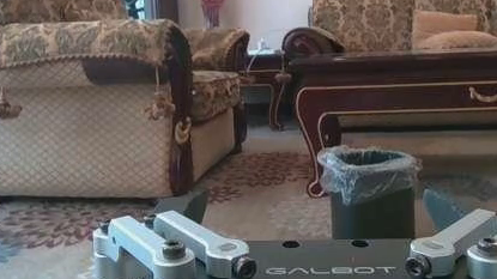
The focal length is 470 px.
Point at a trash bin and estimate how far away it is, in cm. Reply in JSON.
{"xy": [369, 183], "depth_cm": 111.9}
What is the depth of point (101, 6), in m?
2.33
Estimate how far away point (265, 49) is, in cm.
309.6
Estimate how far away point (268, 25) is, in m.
3.89
